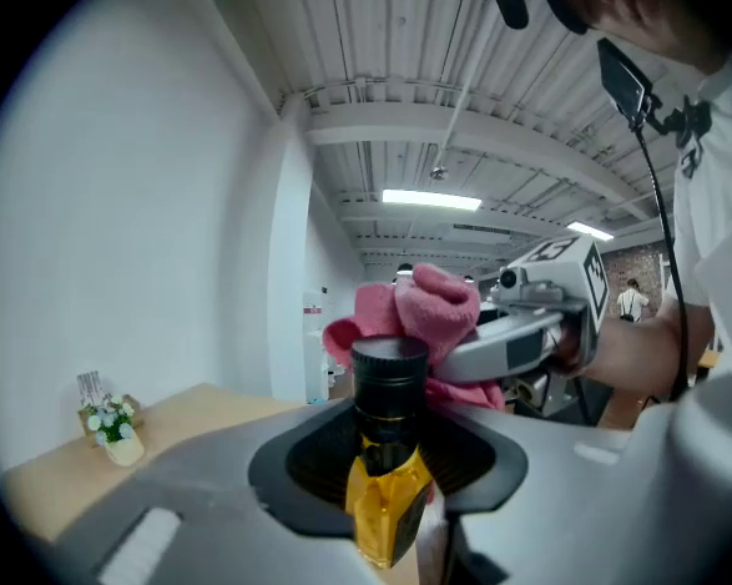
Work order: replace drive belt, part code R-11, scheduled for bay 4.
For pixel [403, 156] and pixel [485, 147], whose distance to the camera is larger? Pixel [403, 156].
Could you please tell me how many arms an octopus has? Eight arms
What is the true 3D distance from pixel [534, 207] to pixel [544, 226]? 2.5 feet.
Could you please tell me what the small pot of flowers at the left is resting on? A light wooden surface
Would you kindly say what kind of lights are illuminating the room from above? Bright rectangular ceiling lights
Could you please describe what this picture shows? A wide-angle view from a gripper shows a black cylindrical object with a yellow lower part in front of a pink cloth, with another gripper on a person's arm, a small pot of flowers on a wooden surface and a white-ceilinged room behind.
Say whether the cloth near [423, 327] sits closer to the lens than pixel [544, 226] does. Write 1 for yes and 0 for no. 1
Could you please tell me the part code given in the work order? R-11
